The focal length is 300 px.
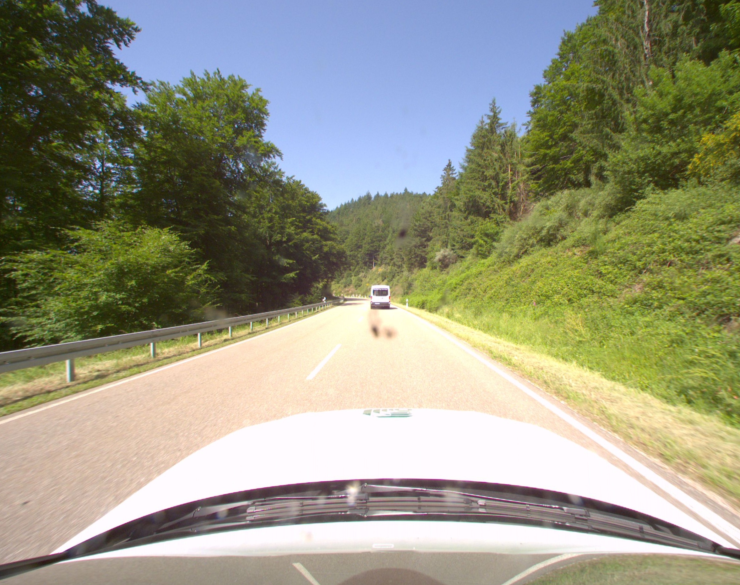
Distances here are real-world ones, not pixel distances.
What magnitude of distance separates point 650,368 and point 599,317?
2282mm

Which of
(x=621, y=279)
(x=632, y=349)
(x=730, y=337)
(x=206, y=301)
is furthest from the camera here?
(x=206, y=301)

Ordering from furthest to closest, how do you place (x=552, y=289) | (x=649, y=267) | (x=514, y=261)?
(x=514, y=261) > (x=552, y=289) > (x=649, y=267)

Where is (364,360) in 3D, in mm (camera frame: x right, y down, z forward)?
(-125, 1568, 7173)

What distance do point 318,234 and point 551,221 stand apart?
64.2m

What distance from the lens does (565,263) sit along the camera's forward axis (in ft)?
48.2

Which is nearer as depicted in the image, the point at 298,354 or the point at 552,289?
the point at 298,354

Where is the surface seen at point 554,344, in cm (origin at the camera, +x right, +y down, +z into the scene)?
(545, 152, 874)

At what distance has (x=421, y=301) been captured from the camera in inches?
1317

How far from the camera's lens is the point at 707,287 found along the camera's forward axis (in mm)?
6459

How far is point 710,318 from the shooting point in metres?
5.99

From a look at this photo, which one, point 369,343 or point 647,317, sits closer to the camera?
point 647,317

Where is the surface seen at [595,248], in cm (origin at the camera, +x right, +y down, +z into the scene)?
(990, -189, 1292)

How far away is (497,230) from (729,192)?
840 inches

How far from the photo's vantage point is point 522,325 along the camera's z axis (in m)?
12.0

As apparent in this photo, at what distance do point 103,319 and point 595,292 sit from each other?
61.1 feet

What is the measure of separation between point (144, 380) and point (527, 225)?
2297 cm

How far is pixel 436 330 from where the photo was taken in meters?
12.6

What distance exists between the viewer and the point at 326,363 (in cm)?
688

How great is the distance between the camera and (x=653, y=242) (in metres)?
9.30

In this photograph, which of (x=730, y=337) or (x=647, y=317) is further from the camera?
(x=647, y=317)

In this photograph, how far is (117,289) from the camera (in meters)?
13.9

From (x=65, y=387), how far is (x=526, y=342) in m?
11.6
